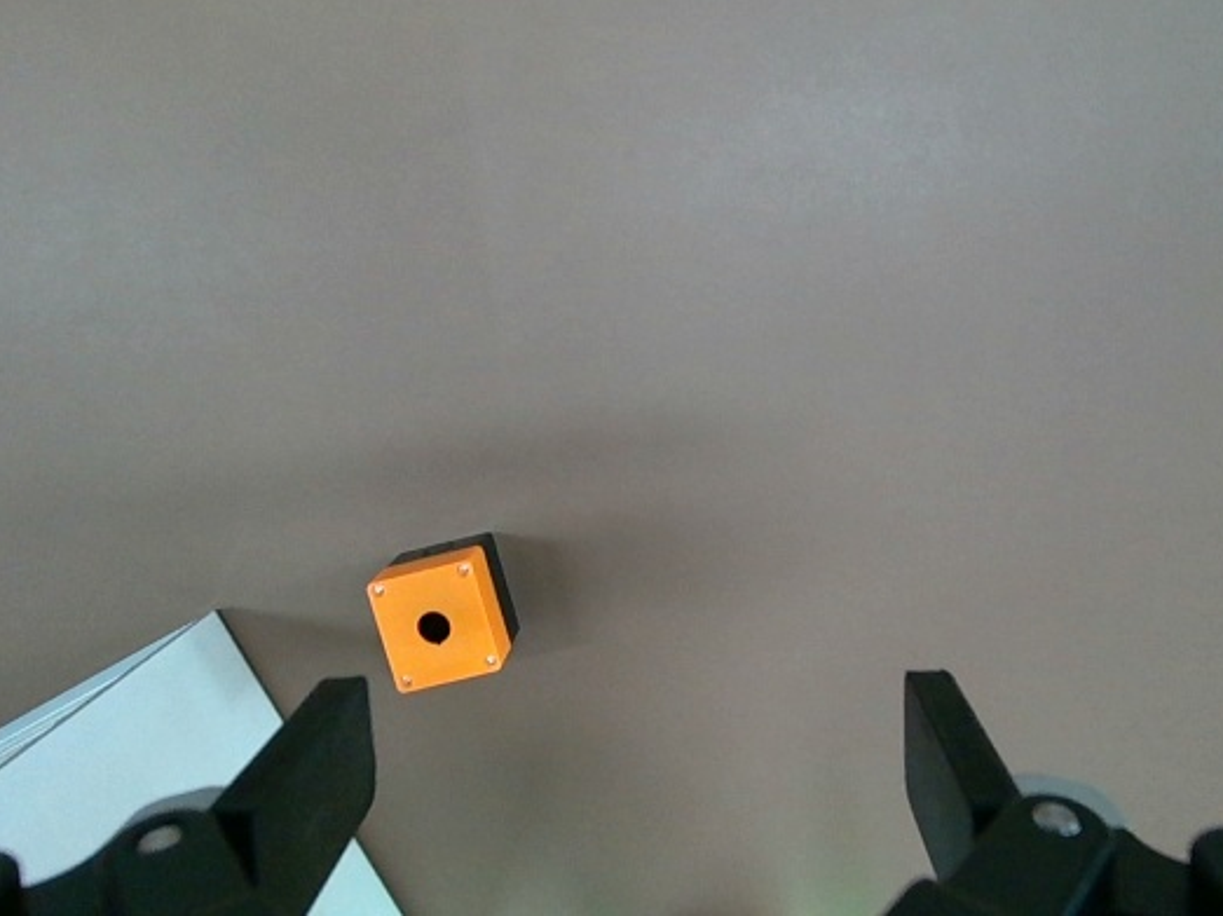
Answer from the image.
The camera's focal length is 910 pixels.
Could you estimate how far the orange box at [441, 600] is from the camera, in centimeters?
58.8
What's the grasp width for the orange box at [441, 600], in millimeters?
86
